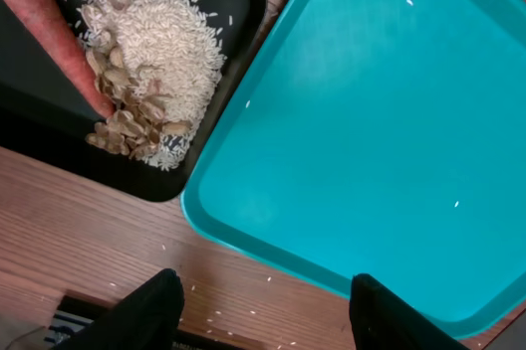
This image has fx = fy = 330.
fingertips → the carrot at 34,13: 9 in
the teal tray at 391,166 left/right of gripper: right
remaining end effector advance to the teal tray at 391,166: 8 in
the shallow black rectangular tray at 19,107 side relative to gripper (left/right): left
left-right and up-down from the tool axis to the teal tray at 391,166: right: 5 in; down: 2 in
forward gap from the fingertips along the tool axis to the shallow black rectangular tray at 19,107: 7 in
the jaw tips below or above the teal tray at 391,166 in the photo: below
